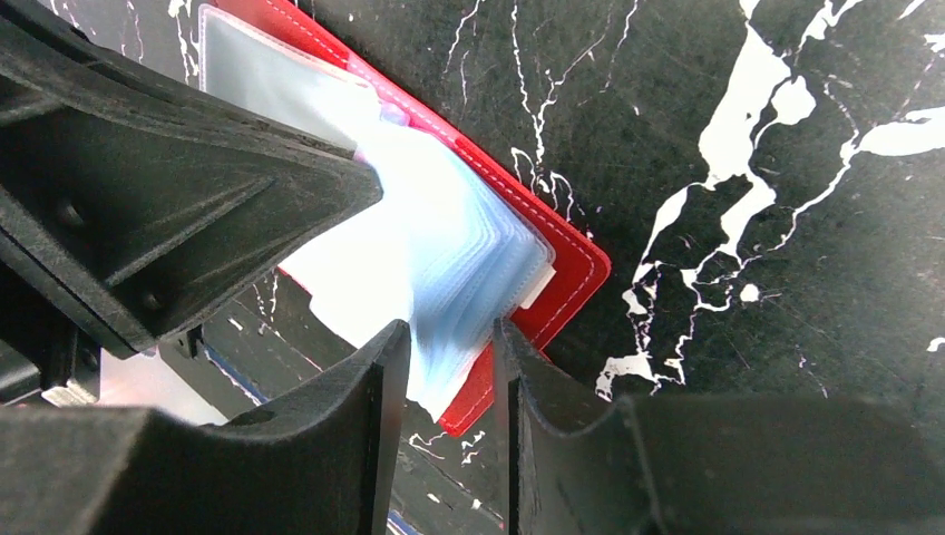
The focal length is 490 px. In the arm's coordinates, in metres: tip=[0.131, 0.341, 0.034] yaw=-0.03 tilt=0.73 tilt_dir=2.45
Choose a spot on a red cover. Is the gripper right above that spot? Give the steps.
Red cover: pixel (582, 262)
Going straight down, the gripper lands at: (458, 322)
Error right in the image ≈ 0.034 m
Error up in the image ≈ 0.025 m
Image right, in the arm's axes = (cos(yaw), sin(yaw)) = (cos(-0.03), sin(-0.03)) = (1.000, -0.030)
Image up, in the arm's axes = (-sin(yaw), cos(yaw)) = (0.030, 1.000)
Move = error right × image right + error up × image up = 0.034 × (1.000, -0.030) + 0.025 × (0.030, 1.000) = (0.035, 0.024) m
Goal = tip + move = (0.131, 0.341) + (0.035, 0.024) = (0.166, 0.365) m
Length of the move = √(0.035² + 0.024²) = 0.042 m
Lined up (within 0.02 m)? 0.042 ≥ 0.02, so no
